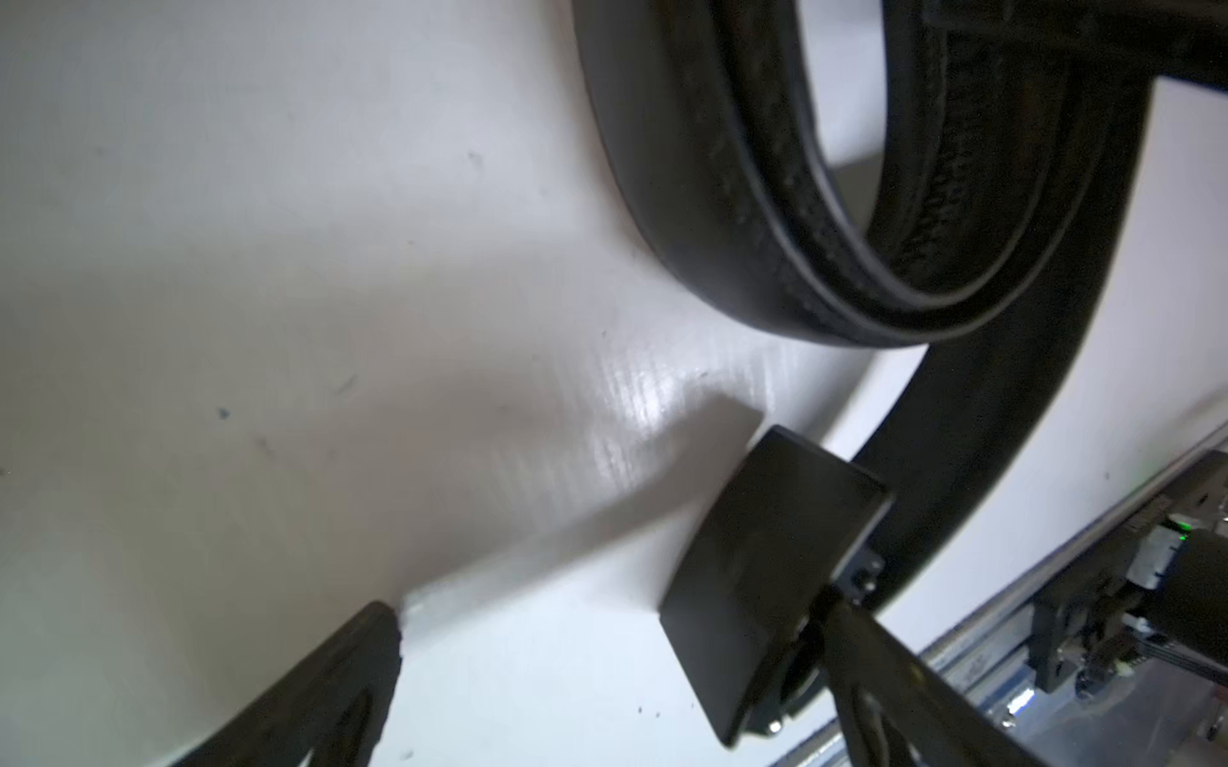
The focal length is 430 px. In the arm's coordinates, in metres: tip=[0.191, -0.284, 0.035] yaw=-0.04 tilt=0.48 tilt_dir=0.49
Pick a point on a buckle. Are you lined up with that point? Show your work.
Buckle: pixel (764, 578)
Spot straight below the gripper: (577, 562)
Gap right in the picture ≈ 0.038 m
Gap up in the picture ≈ 0.003 m
Picture right, in the arm's axes = (cos(yaw), sin(yaw)) = (cos(-0.04), sin(-0.04)) = (0.999, -0.040)
Picture up, in the arm's axes = (-sin(yaw), cos(yaw)) = (0.040, 0.999)
Move = gap right × picture right + gap up × picture up = 0.038 × (0.999, -0.040) + 0.003 × (0.040, 0.999) = (0.038, 0.001) m
Goal = tip + move = (0.191, -0.284) + (0.038, 0.001) = (0.229, -0.283) m
Distance to move = √(0.038² + 0.001²) = 0.038 m
Lined up (within 0.02 m)? 0.038 ≥ 0.02, so no
